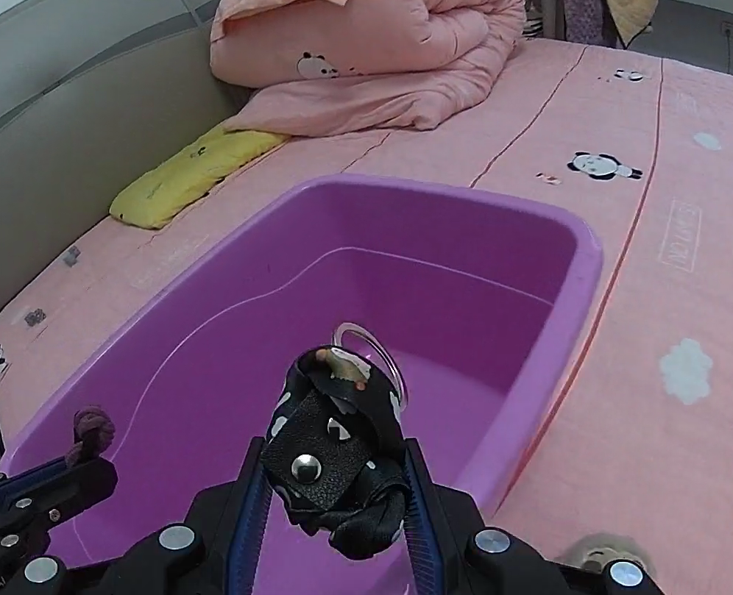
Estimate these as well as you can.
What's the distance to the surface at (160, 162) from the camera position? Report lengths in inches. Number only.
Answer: 40.9
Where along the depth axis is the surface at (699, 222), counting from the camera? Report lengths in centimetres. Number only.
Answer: 49.3
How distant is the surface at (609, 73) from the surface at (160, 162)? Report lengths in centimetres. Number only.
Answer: 119.4
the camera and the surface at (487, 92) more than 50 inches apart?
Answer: no
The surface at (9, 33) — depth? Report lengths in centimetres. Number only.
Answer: 68.7
